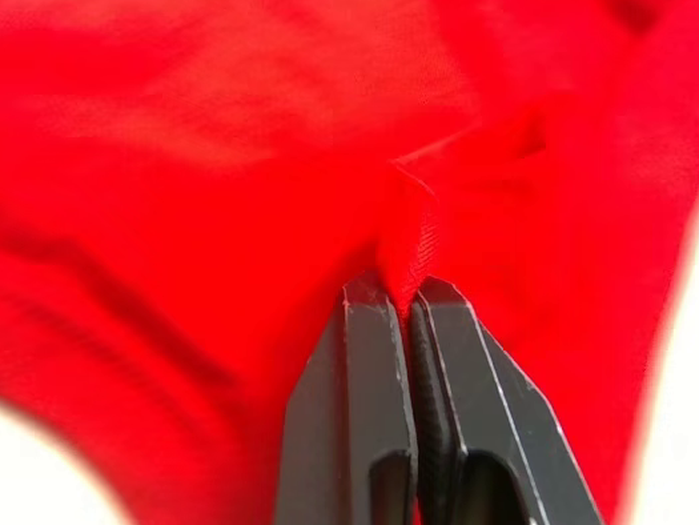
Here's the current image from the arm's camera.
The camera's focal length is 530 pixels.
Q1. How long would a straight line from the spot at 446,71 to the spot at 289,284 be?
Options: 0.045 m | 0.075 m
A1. 0.075 m

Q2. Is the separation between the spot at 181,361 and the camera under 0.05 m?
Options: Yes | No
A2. No

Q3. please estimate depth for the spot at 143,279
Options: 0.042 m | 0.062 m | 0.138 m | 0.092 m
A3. 0.092 m

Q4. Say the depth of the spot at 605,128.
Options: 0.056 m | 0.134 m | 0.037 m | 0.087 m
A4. 0.134 m

